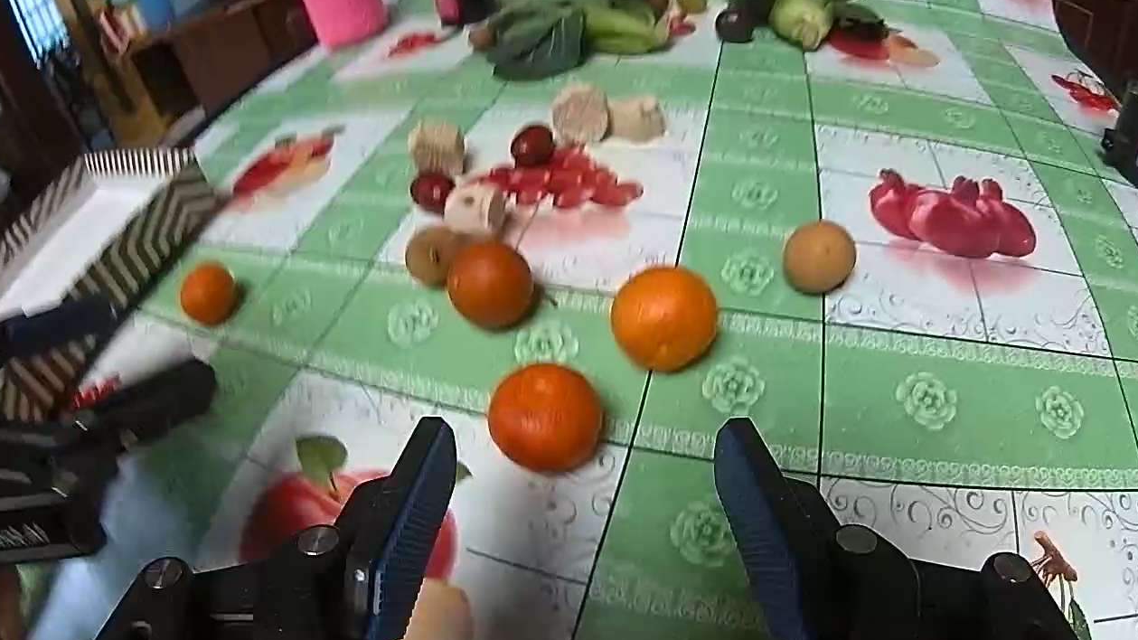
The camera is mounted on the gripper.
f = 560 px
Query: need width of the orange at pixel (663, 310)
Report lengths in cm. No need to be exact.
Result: 3 cm
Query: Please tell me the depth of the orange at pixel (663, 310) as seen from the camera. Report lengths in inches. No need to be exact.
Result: 7 in
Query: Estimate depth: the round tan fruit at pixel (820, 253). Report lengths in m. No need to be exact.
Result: 0.18 m
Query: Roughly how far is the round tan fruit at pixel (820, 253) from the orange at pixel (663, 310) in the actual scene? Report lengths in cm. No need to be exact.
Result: 6 cm
